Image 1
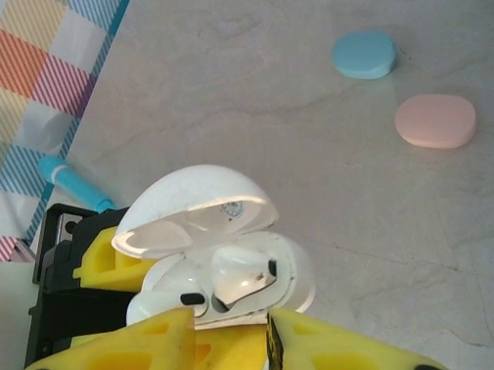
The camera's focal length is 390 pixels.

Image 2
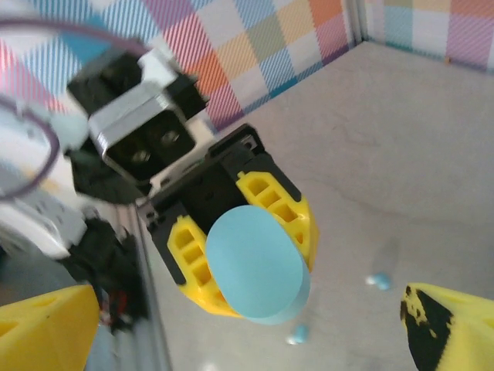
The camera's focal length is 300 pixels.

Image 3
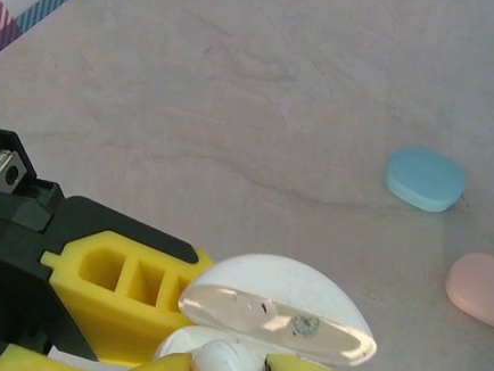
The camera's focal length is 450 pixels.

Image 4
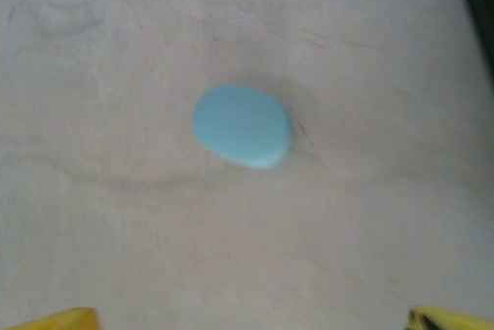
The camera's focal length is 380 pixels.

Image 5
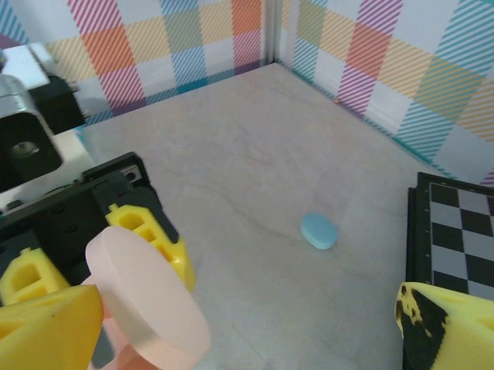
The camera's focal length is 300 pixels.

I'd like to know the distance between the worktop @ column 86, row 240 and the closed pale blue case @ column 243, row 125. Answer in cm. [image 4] ~14.1 cm
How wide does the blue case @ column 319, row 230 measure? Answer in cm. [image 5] The blue case @ column 319, row 230: about 6.0 cm.
